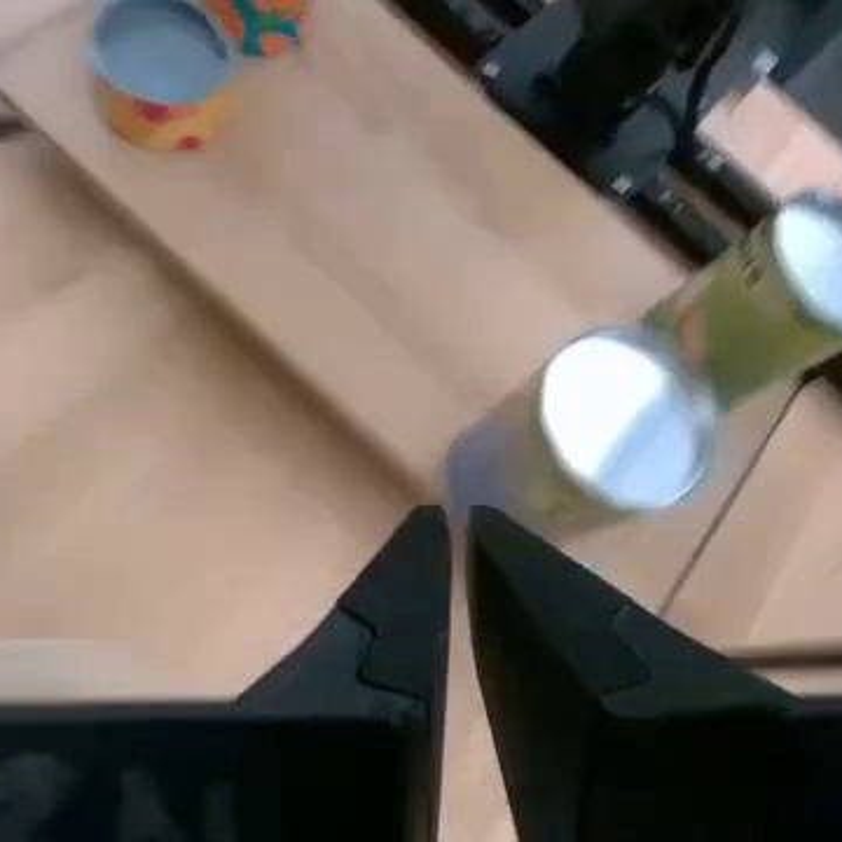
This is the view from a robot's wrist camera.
Suppose a gust pushed the green can at (x=815, y=270) leftward in the camera's view. Would that bring it nearer to the silvery-topped can at (x=627, y=422) side to side? -> Yes
From the camera's view, a person staring at the green can at (x=815, y=270) hears 'look at the silvery-topped can at (x=627, y=422)'. Which way do they turn, right or left? -> Left
